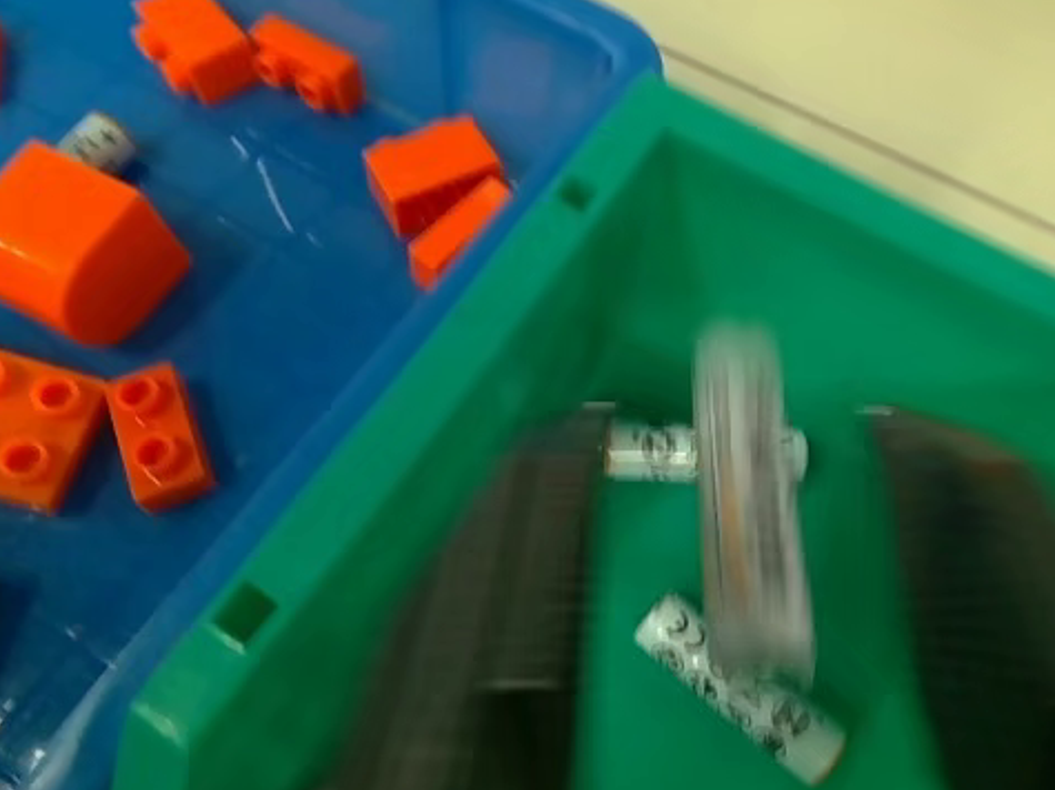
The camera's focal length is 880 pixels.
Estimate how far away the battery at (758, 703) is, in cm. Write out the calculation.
Physical span ≈ 4.8 cm
Edges: (650, 615), (834, 765)
Span in the image = √((834 - 650)² + (765 - 615)²) = 237 px
Depth = focal length · physical span / span in the image = 880 · 4.8 / 237 = 17.8 cm
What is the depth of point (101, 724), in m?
0.126
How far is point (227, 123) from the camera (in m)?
0.250
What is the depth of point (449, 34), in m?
0.227
